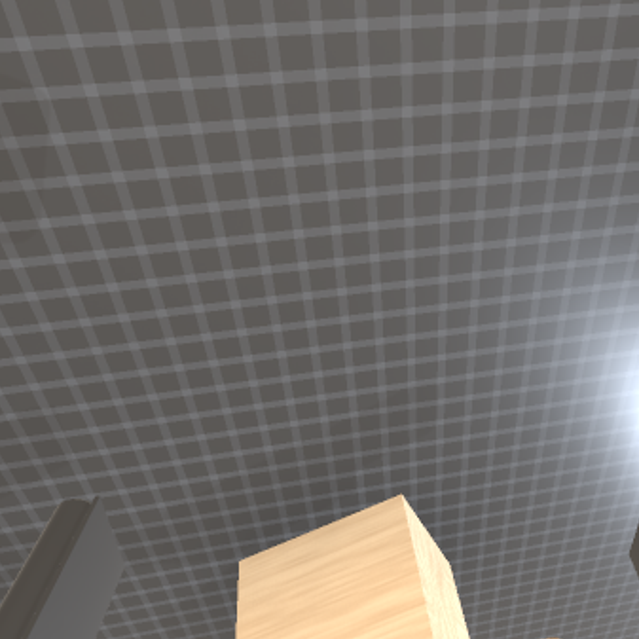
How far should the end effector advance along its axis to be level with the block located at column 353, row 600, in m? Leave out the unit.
0.033
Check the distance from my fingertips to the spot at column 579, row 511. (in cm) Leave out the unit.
14.5
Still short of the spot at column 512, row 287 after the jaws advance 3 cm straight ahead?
Yes.
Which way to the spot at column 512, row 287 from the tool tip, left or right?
right
